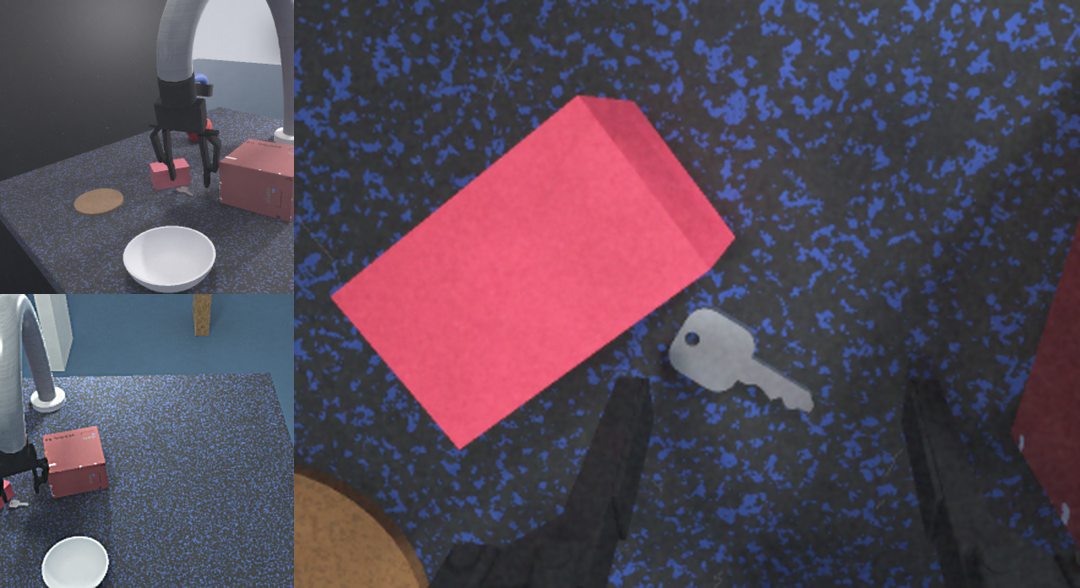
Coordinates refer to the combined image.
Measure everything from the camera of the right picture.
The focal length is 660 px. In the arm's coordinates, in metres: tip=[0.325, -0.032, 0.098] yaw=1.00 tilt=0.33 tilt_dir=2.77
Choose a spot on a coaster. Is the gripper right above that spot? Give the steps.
Coaster: pixel (322, 566)
Where the gripper would land: (783, 363)
Offset right in the picture ≈ -0.138 m
Offset up in the picture ≈ -0.067 m
Picture right, in the arm's axes = (cos(yaw), sin(yaw)) = (cos(1.00), sin(1.00)) = (0.540, 0.841)
Picture up, in the arm's axes = (-sin(yaw), cos(yaw)) = (-0.841, 0.540)
Move = offset right × picture right + offset up × picture up = -0.138 × (0.540, 0.841) + (-0.067) × (-0.841, 0.540) = (-0.018, -0.152) m
Target = tip + move = (0.325, -0.032) + (-0.018, -0.152) = (0.307, -0.184) m
Distance to move = √((-0.018)² + (-0.152)²) = 0.153 m
Lined up (within 0.02 m)? 0.153 ≥ 0.02, so no
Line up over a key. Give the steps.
Key: pixel (731, 358)
Where the gripper would land: (783, 363)
Offset right in the picture ≈ -0.015 m
Offset up in the picture ≈ 0.002 m
Picture right, in the arm's axes = (cos(yaw), sin(yaw)) = (cos(1.00), sin(1.00)) = (0.540, 0.841)
Picture up, in the arm's axes = (-sin(yaw), cos(yaw)) = (-0.841, 0.540)
Move = offset right × picture right + offset up × picture up = -0.015 × (0.540, 0.841) + 0.002 × (-0.841, 0.540) = (-0.010, -0.012) m
Target = tip + move = (0.325, -0.032) + (-0.010, -0.012) = (0.315, -0.044) m
Distance to move = √((-0.010)² + (-0.012)²) = 0.016 m
Already lined up (within 0.02 m)? 0.016 < 0.02, so yes
